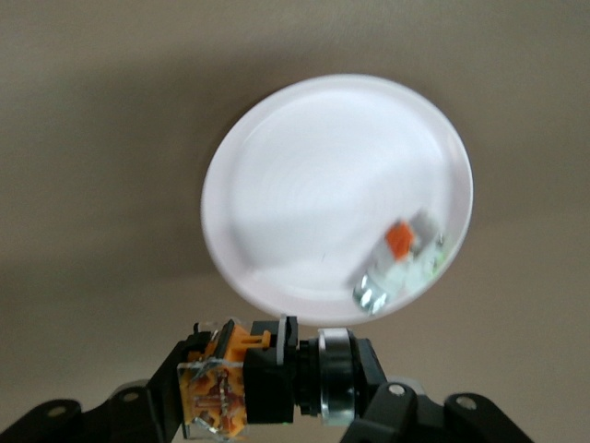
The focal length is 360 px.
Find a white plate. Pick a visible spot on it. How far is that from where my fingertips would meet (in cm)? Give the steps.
Where the fingertips would meet: at (273, 353), depth ≈ 16.4 cm
White plate: at (338, 156), depth ≈ 24.3 cm
Ahead = object depth - fingertip depth = 24.3 - 16.4 = 7.9 cm
Right of the fingertips ≈ 3.9 cm
Down from the fingertips ≈ -10.5 cm
Straight-line distance = √(ahead² + right² + down²) = √(7.9² + 3.9² + (-10.5)²) = 13.7 cm
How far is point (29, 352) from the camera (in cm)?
31.9
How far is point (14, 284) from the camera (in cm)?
28.6
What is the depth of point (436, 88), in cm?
22.8
